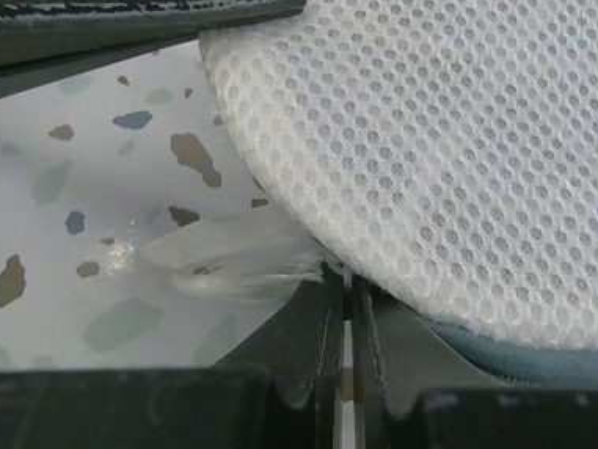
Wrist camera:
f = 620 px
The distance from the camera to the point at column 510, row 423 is 1.3 in.
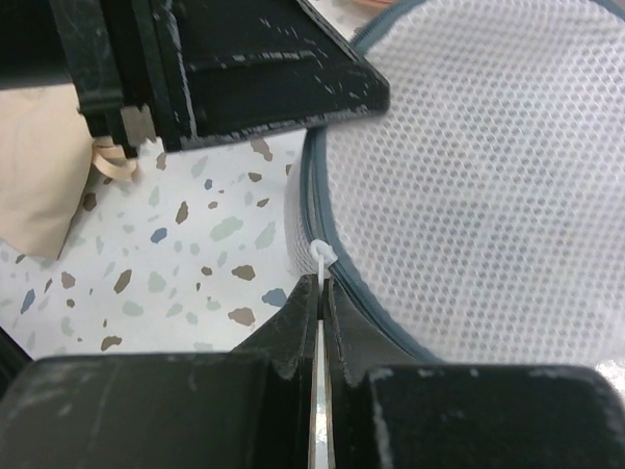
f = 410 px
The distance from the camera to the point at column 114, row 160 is 14.4 in.
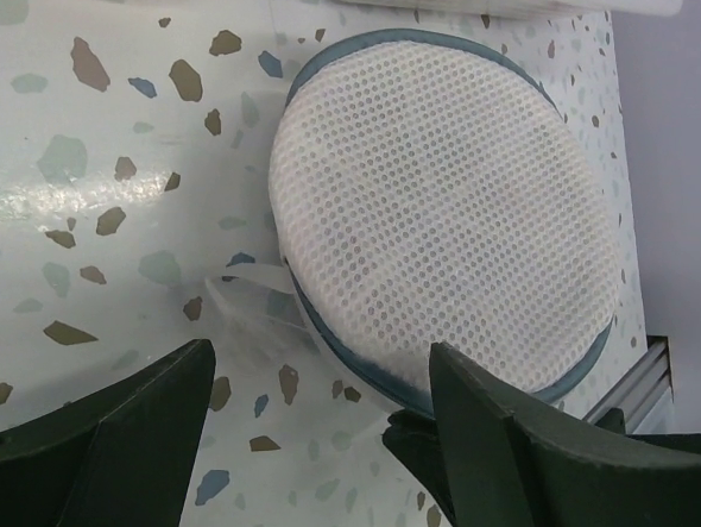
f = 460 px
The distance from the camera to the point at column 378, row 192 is 7.0 in.
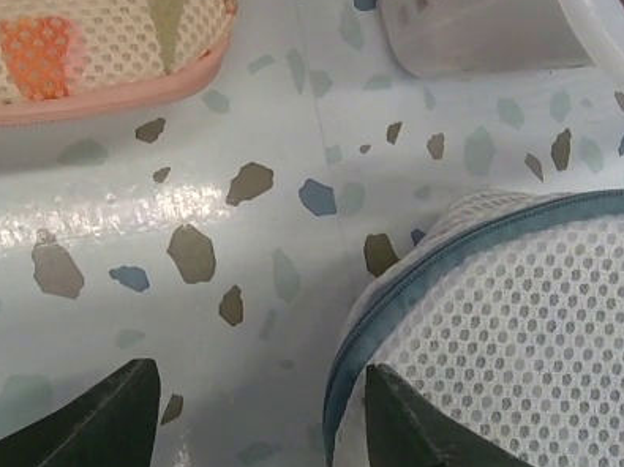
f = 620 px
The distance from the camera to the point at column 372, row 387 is 5.3 in.
